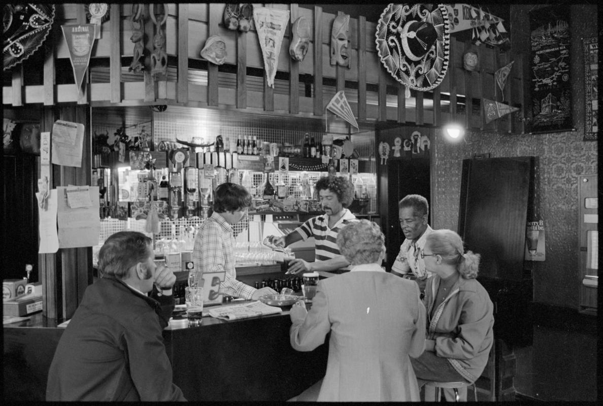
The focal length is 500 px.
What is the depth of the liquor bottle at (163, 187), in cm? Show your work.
Edge pixels: (163, 175), (163, 200)
Real span ≈ 29.5 cm
Apparent span = 200 - 175 = 25 px
Distance from the camera = focal length · real span / apparent span = 500 · 29.5 / 25 = 590.0 cm
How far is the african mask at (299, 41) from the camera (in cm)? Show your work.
Edge pixels: (302, 15), (297, 62)
Real span ≈ 36.2 cm
Apparent span = √((302 - 297)² + (62 - 15)²) = 47 px
Distance from the camera = focal length · real span / apparent span = 500 · 36.2 / 47 = 385.1 cm
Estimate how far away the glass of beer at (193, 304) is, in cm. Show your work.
Edge pixels: (194, 286), (194, 326)
Real span ≈ 23.8 cm
Apparent span = 326 - 286 = 40 px
Distance from the camera = focal length · real span / apparent span = 500 · 23.8 / 40 = 297.5 cm
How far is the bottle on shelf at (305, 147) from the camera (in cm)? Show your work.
Edge pixels: (306, 133), (306, 157)
Real span ≈ 33.5 cm
Apparent span = 157 - 133 = 24 px
Distance from the camera = focal length · real span / apparent span = 500 · 33.5 / 24 = 697.9 cm
